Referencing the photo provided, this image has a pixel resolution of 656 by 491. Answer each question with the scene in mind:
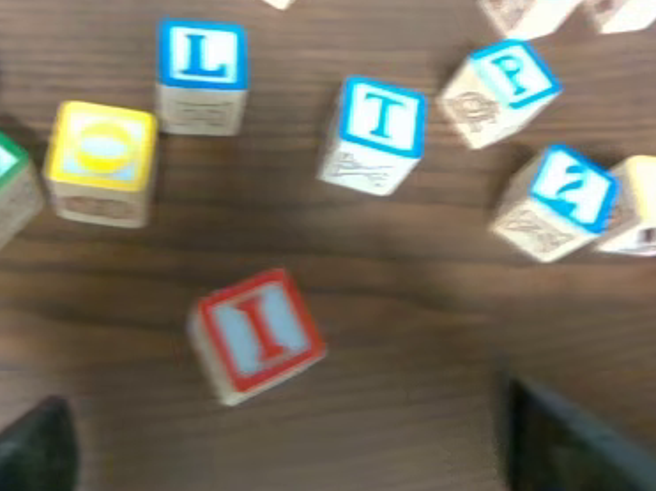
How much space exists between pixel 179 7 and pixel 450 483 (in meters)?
0.22

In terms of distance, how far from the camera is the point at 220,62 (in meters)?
0.20

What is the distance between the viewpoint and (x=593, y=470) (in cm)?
7.0

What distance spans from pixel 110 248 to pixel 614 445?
0.550 ft

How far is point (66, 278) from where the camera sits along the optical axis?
0.618 feet

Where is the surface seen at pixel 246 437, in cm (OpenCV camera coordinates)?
(-2.7, 6.3, 18.7)

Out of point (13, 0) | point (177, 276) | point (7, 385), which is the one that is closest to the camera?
point (7, 385)

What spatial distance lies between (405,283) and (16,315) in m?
0.14

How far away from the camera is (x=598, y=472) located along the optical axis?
2.83 inches

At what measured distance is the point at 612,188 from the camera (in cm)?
22.7

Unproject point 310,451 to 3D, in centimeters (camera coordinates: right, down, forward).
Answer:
(-0.6, 6.8, 19.1)

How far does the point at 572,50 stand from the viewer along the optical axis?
0.30 m

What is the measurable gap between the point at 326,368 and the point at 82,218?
0.329ft

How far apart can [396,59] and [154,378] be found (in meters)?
0.18

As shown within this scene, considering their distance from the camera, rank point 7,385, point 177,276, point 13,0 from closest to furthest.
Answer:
1. point 7,385
2. point 177,276
3. point 13,0

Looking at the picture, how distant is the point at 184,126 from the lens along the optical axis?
0.22 m

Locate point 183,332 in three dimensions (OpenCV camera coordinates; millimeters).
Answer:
(-50, 30, 193)

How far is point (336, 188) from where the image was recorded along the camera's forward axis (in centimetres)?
23.2

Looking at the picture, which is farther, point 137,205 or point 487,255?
point 487,255

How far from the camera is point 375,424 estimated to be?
0.20 meters

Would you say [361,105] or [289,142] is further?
[289,142]

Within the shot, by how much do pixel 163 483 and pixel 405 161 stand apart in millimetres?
136
